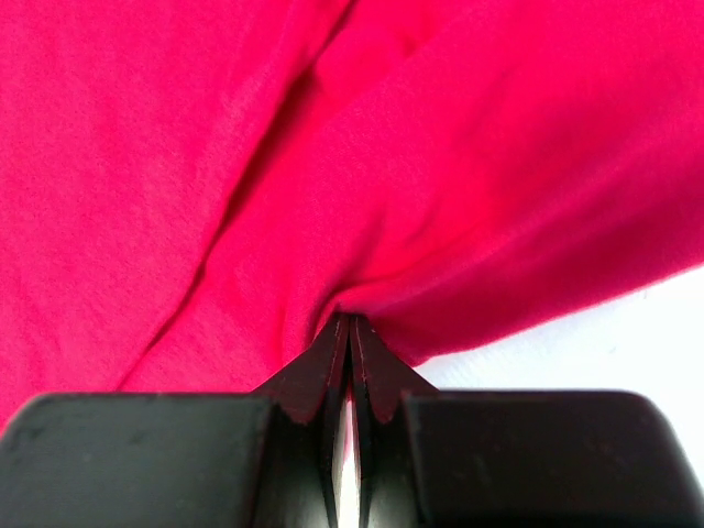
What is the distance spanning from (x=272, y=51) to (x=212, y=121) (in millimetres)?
29

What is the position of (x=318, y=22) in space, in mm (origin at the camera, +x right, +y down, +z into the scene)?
(-8, -67, 120)

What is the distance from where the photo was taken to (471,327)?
0.429ft

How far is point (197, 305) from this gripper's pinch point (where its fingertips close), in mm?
56

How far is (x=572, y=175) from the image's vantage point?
112 millimetres

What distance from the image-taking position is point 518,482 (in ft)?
0.096

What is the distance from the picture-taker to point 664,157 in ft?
0.351

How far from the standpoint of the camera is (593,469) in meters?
0.030

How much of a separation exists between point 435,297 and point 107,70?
12.9cm

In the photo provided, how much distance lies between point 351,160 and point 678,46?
83 mm

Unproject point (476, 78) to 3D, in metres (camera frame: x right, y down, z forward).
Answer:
(0.034, -0.048, 0.113)

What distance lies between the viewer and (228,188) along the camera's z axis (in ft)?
0.456

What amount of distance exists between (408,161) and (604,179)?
51mm

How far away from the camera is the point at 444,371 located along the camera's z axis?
5.67 inches

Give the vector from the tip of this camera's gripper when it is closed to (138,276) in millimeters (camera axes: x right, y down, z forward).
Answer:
(-78, -15, 11)

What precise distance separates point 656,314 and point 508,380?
0.046 meters

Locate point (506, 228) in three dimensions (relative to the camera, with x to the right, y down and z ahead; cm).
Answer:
(4.3, -0.9, 11.9)

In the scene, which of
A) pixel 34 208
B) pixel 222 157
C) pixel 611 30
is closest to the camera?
pixel 611 30

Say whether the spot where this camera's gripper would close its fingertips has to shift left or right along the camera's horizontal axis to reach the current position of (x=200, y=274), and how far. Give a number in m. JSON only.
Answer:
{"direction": "left", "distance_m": 0.053}

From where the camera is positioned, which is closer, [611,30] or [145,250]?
[611,30]

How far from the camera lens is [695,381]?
0.126 metres

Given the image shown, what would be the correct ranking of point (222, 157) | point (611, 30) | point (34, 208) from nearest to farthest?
point (611, 30) < point (222, 157) < point (34, 208)

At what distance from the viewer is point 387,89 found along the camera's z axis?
0.392 ft

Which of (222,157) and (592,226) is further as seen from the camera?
(222,157)

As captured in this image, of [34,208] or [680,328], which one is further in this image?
[34,208]

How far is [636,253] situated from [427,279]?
56mm

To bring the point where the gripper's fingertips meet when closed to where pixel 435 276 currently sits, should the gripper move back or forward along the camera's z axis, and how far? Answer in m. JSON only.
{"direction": "back", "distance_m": 0.024}
